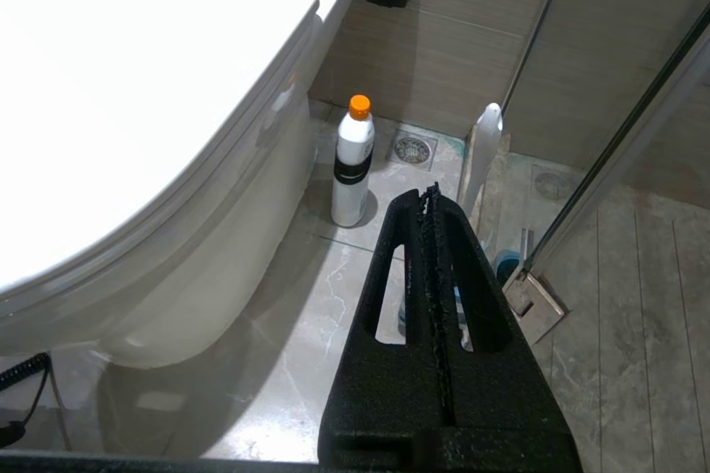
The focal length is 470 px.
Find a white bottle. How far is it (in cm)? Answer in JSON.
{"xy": [357, 129], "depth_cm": 72.0}
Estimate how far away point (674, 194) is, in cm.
101.6
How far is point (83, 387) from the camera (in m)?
0.69
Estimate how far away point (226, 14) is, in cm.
52.4
